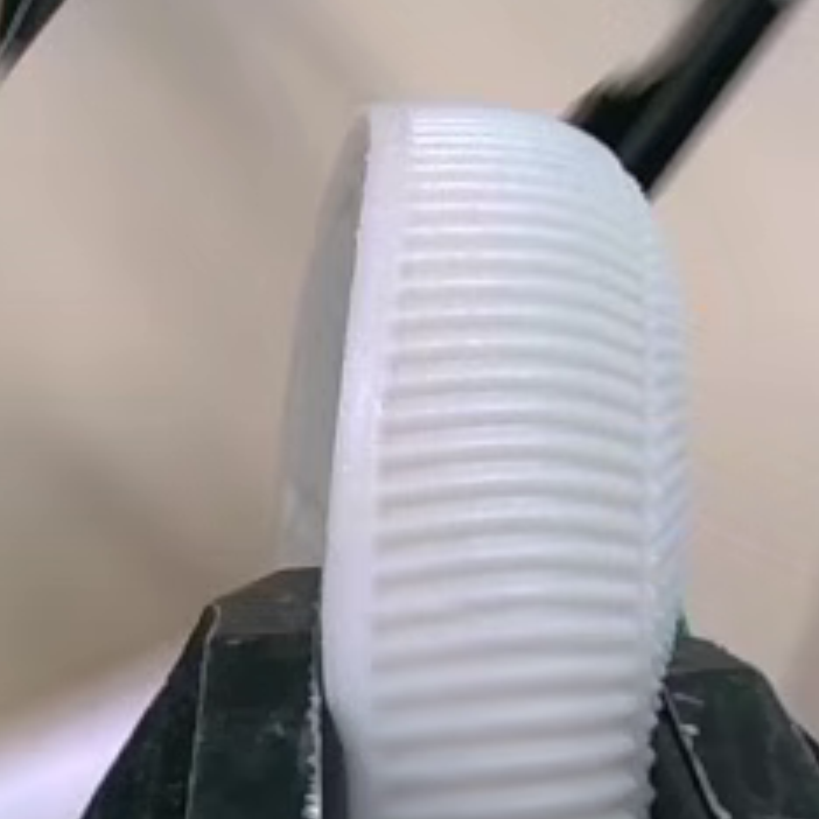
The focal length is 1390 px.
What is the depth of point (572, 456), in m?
0.074
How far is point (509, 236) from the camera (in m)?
0.079
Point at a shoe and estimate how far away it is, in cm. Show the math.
Pixel: (495, 551)
Edge pixels: (319, 643), (665, 659)
Span in the image = √((665 − 319)² + (659 − 643)²) = 346 px
Actual span ≈ 1.8 cm
Distance from the camera = focal length × actual span ÷ span in the image = 1390 × 1.8 ÷ 346 = 7.2 cm
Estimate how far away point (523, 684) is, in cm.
7.0
